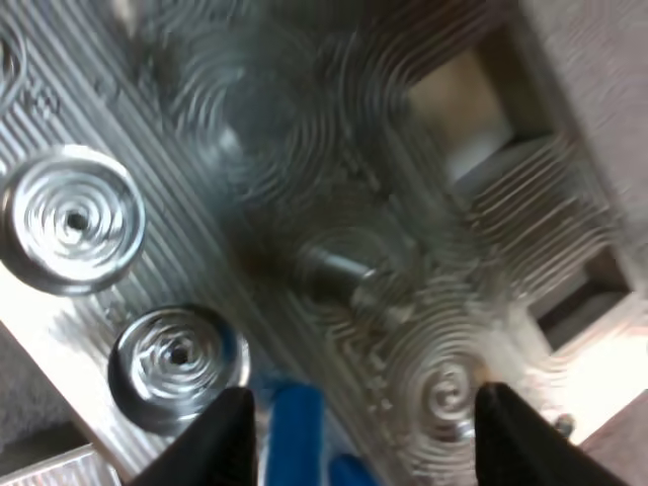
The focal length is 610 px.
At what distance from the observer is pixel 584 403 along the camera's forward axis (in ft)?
0.742

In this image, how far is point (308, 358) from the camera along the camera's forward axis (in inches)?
7.70

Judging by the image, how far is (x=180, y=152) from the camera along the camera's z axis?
0.177 meters

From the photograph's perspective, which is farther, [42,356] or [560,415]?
[560,415]

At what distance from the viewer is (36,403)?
0.754 ft

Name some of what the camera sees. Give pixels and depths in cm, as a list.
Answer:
- blue cylinder (296, 426): 17.5 cm

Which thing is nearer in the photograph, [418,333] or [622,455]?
[418,333]

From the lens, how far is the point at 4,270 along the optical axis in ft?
0.560

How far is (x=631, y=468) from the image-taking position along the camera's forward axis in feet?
1.009

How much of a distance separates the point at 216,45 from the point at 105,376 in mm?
101

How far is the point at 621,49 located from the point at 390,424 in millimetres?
159

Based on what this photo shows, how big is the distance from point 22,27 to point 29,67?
0.40 inches

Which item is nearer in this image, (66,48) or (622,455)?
(66,48)

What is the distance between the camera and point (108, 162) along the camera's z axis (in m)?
0.173

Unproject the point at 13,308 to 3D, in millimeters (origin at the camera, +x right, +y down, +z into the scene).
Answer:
(-88, 15, 172)

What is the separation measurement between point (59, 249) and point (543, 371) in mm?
163

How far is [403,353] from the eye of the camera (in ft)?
0.669

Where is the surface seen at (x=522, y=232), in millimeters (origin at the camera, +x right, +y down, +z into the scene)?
(65, -7, 210)
